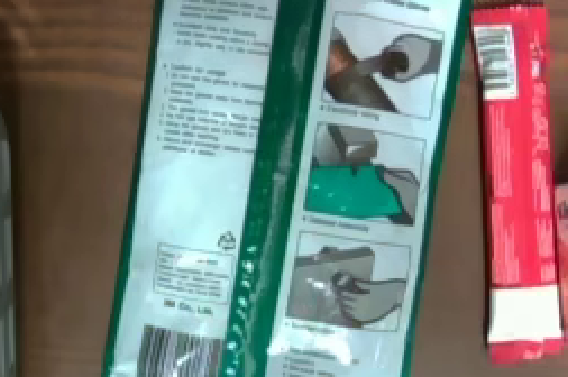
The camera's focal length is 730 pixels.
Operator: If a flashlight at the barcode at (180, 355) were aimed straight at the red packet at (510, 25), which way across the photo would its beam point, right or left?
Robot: right
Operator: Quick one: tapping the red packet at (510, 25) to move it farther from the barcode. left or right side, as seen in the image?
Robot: left
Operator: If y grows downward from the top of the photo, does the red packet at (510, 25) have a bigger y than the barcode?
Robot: no
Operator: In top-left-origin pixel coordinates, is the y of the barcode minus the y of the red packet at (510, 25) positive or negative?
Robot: positive
